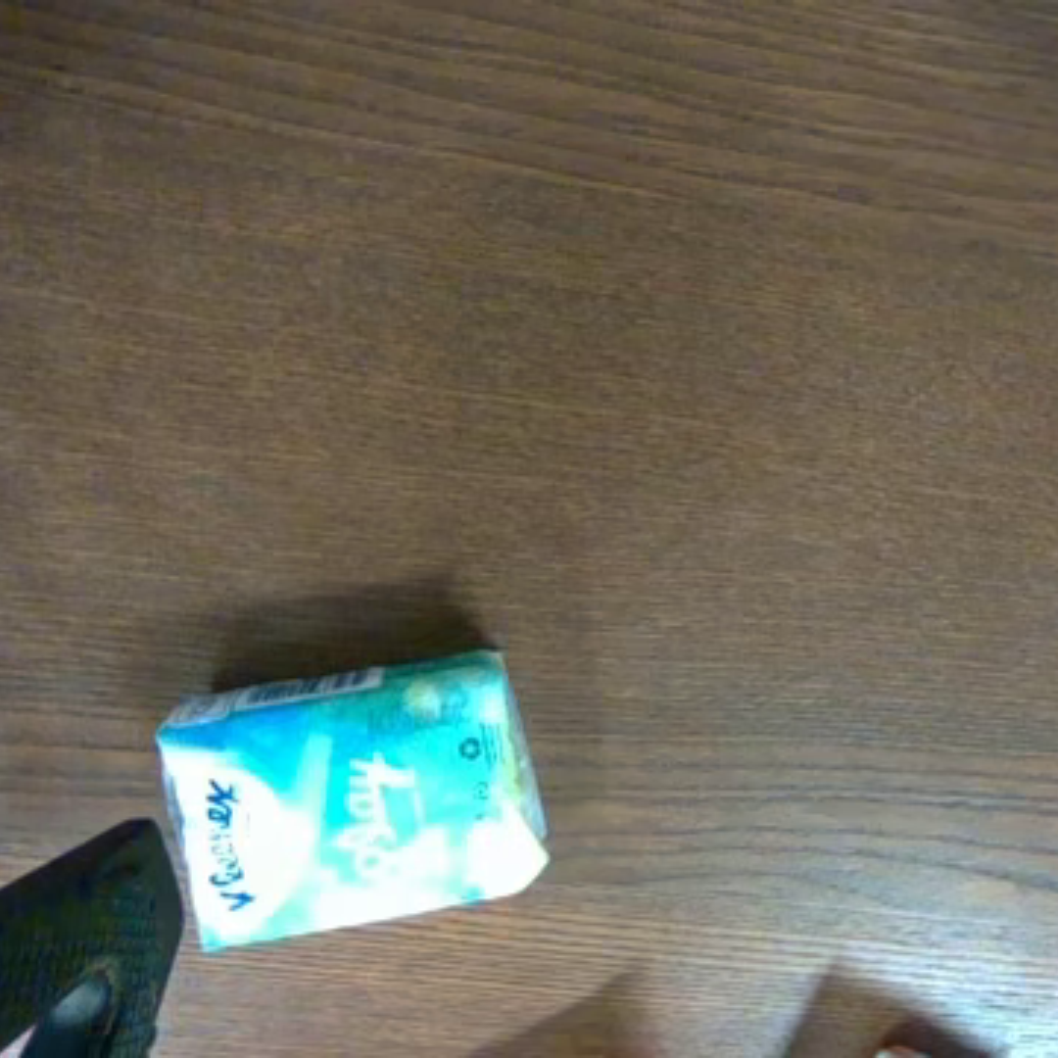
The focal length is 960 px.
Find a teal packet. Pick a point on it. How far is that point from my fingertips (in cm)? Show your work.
Where the fingertips would meet: pixel (643, 868), depth ≈ 9.5 cm
Teal packet: pixel (351, 789), depth ≈ 20.1 cm
Ahead = object depth - fingertip depth = 20.1 - 9.5 = 10.6 cm
Right of the fingertips ≈ -6.3 cm
Down from the fingertips ≈ 2.1 cm
Straight-line distance = √(ahead² + right² + down²) = √(10.6² + (-6.3)² + 2.1²) = 12.5 cm
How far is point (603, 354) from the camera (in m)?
0.228
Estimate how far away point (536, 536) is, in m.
0.230
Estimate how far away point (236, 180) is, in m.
0.218
